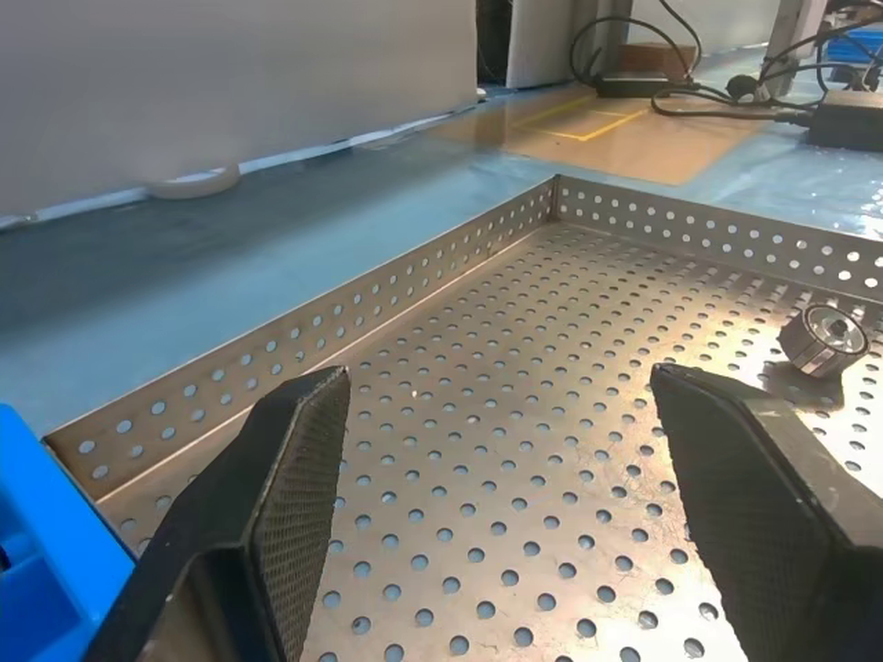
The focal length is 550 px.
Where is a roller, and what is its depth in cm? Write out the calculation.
Pixel: (824, 341)
Opposite edges: (792, 363), (854, 317)
Size in the image = sqrt((854 - 792)**2 + (363 - 317)**2) = 77 px
Physical size ~ 3.9 cm
Distance = focal length * physical size / size in the image = 550 * 3.9 / 77 = 27.9 cm
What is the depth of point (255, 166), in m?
0.60
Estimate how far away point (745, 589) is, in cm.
7.4
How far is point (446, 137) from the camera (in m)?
0.71
